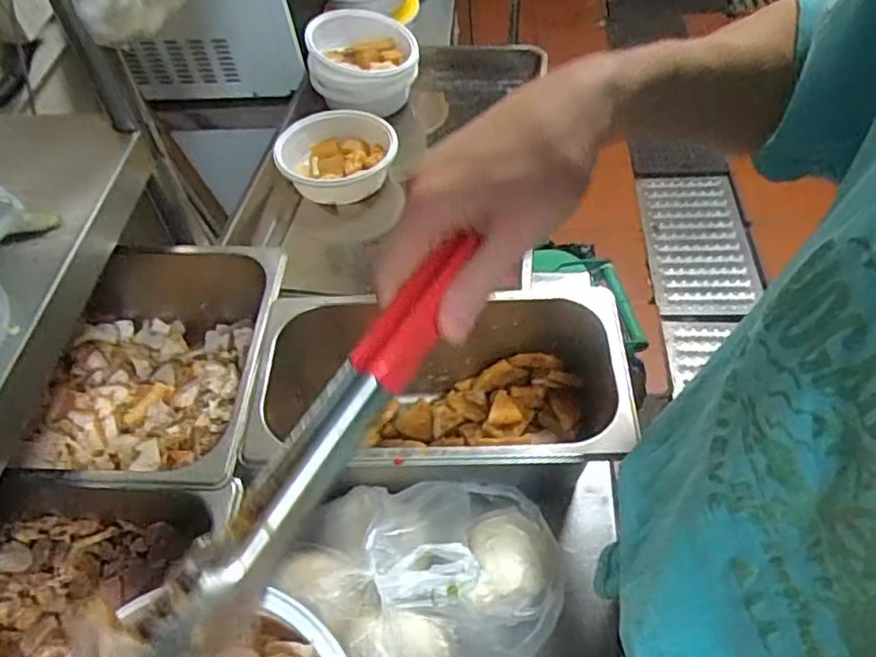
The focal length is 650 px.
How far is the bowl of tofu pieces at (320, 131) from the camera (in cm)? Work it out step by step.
Edges: (272, 152), (397, 152)
Actual span ≈ 17.6 cm
Apparent span = 397 - 272 = 125 px
Distance = focal length · actual span / apparent span = 650 · 17.6 / 125 = 91.5 cm
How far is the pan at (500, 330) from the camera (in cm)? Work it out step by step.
Edges: (257, 385), (629, 375)
Actual span ≈ 35.2 cm
Apparent span = √((629 - 257)² + (385 - 375)²) = 372 px
Distance = focal length · actual span / apparent span = 650 · 35.2 / 372 = 61.5 cm
